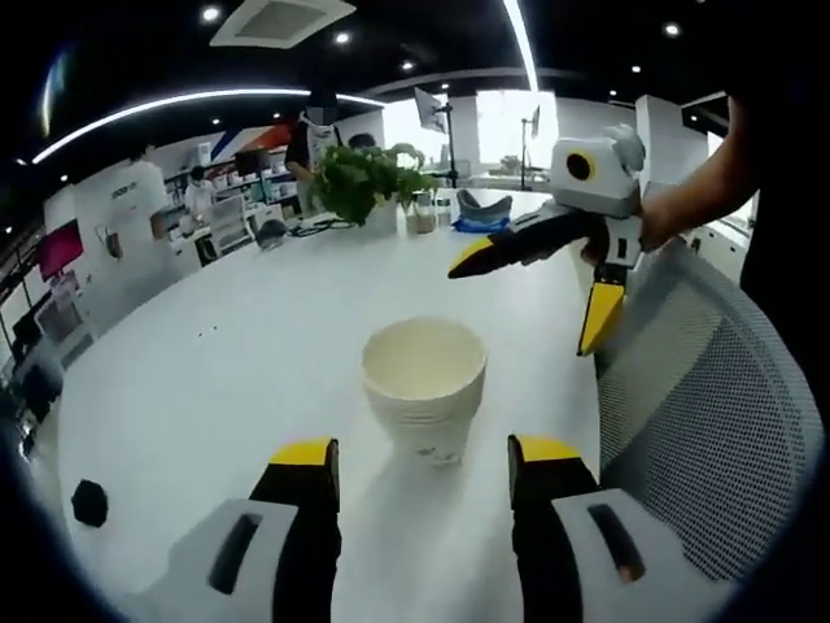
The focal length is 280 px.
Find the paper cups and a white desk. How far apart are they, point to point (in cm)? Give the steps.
Paper cups: at (424, 405), depth ≈ 12.9 cm
White desk: at (196, 377), depth ≈ 30.0 cm
Gap across the image ≈ 34.3 cm
Depth gap = 30.0 - 12.9 = 17.1 cm
Straight-line distance = √(gap across the image² + depth gap²) = √(34.3² + 17.1²) = 38.3 cm
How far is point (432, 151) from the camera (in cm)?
475.3
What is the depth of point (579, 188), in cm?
18.7
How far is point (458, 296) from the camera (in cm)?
45.0
